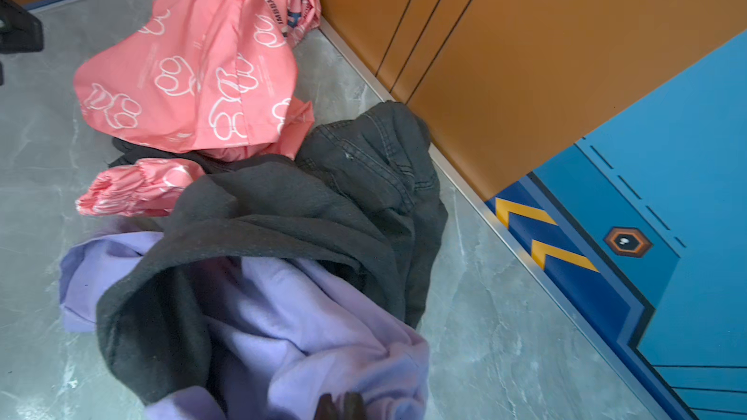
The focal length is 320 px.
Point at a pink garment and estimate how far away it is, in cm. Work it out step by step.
Position in the image: (240, 6)
Endpoints: (93, 57), (293, 57)
Apparent span = 293 - 93 = 200 px
Physical span: about 20.9 cm
Distance = focal length * physical span / apparent span = 320 * 20.9 / 200 = 33.4 cm
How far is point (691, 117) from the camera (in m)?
0.302
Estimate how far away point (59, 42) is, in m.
0.409
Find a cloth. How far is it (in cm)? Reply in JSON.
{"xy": [356, 183], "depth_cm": 34.5}
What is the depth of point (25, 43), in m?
0.159
